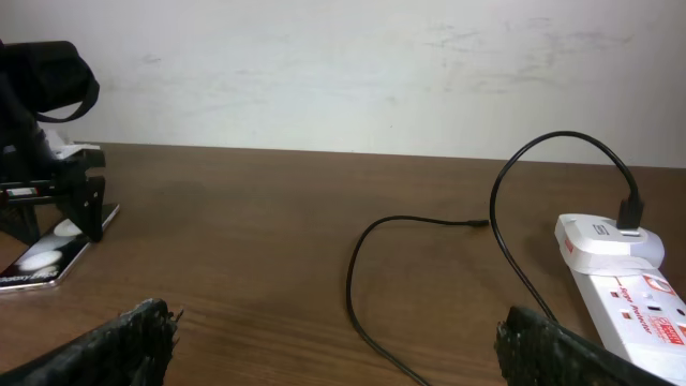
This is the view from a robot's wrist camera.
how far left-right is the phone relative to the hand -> For the phone: 13.3 inches left.
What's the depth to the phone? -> 15.2 inches, roughly.
